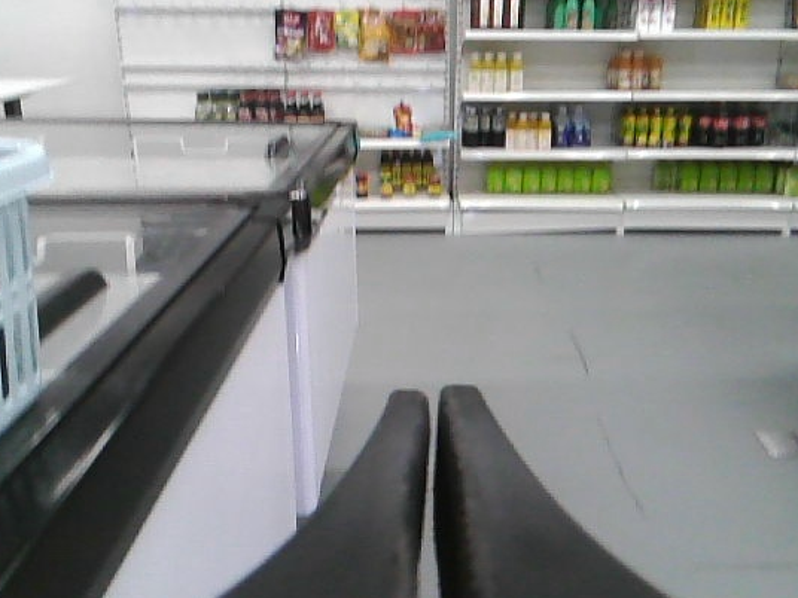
left or right for the light blue slotted plastic basket located at (5, 287)
left
How far past the fingertips, in the pointing direction, is the light blue slotted plastic basket located at (5, 287)? Answer in inches.
10.5 inches
